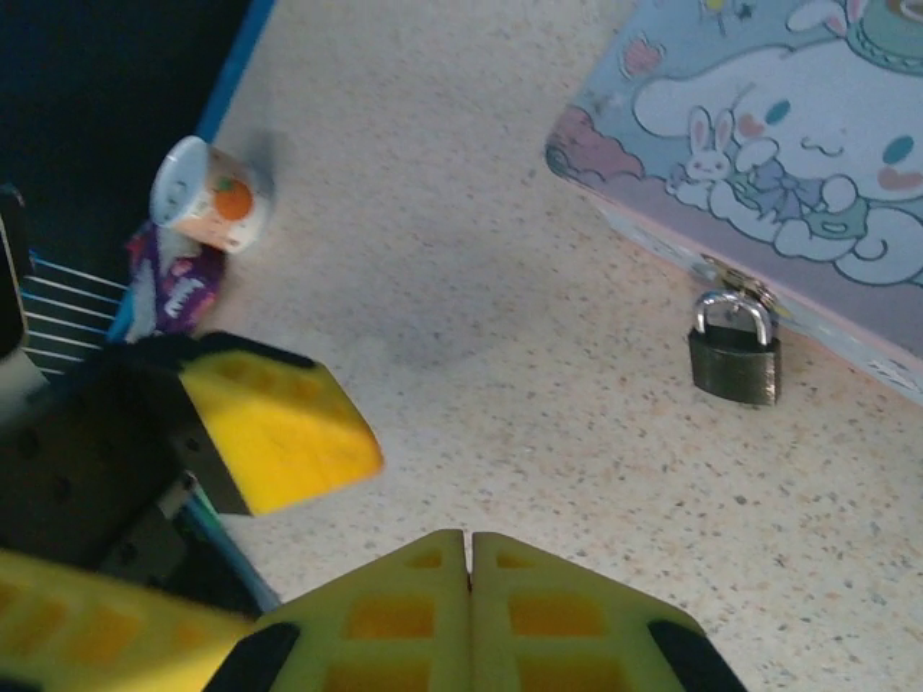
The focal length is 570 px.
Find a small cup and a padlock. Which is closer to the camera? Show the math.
Small cup: pixel (209, 198), depth ≈ 42.5 cm
Padlock: pixel (736, 361), depth ≈ 20.3 cm
Comparison: 20.3 < 42.5
Closer: padlock
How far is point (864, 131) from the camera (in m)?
0.15
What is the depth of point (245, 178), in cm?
44.9
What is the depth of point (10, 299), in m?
0.14
